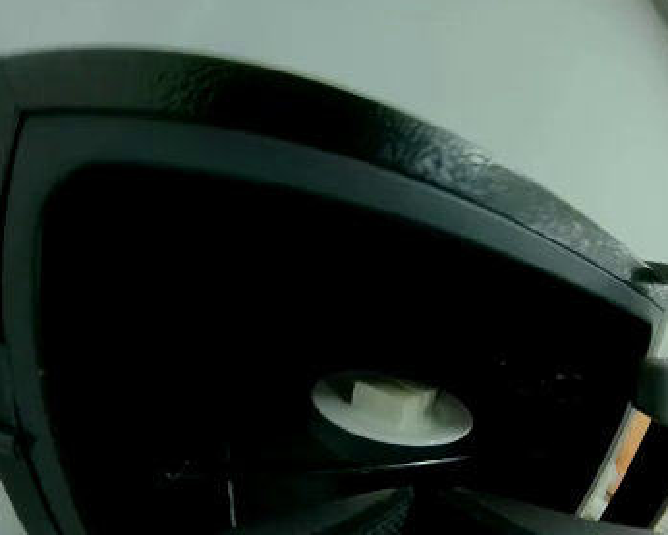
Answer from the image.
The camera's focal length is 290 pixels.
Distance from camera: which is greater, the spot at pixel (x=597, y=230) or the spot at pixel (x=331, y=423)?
The spot at pixel (x=331, y=423)
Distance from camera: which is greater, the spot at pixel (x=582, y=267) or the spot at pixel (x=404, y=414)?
The spot at pixel (x=404, y=414)
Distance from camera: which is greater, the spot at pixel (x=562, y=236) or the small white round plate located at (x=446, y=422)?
The small white round plate located at (x=446, y=422)
